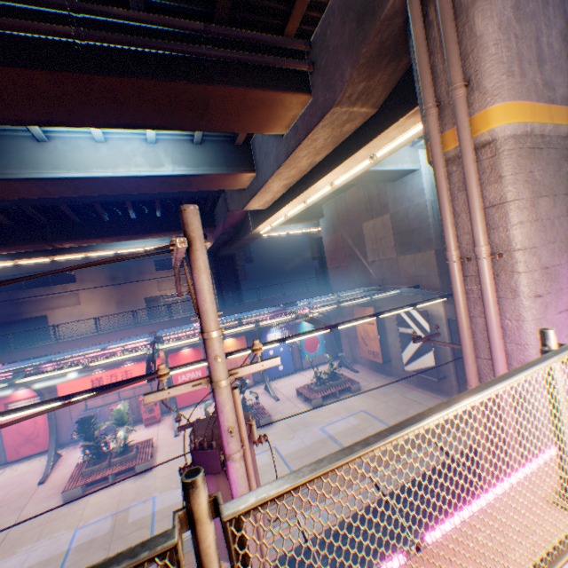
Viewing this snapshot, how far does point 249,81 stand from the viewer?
285 inches

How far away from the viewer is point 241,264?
45.8m

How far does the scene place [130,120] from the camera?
762cm

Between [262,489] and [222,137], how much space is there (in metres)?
13.6

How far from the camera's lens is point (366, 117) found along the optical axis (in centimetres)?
796

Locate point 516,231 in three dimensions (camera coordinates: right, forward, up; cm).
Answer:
(376, 460, 86)

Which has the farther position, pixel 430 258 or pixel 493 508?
pixel 430 258

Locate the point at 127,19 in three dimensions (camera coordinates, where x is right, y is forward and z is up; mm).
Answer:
(-3271, 5930, 5531)

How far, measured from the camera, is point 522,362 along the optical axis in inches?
189

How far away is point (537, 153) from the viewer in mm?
4719

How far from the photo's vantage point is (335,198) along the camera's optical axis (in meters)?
24.9

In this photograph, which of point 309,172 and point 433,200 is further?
point 433,200

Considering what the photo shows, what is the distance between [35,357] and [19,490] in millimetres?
7666

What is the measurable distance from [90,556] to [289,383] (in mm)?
15484

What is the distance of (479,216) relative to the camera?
15.5 feet

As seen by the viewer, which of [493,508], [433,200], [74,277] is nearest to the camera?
[493,508]

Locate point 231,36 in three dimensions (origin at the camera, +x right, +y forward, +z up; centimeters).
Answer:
(-126, 678, 590)

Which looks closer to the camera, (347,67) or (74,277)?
(347,67)

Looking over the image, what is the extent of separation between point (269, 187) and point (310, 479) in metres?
12.7

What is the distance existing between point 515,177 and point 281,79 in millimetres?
6126

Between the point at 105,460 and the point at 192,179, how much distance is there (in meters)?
15.5

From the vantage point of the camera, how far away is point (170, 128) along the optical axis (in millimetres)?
8305

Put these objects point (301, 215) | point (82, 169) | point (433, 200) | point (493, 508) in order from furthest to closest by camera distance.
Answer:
1. point (301, 215)
2. point (433, 200)
3. point (82, 169)
4. point (493, 508)
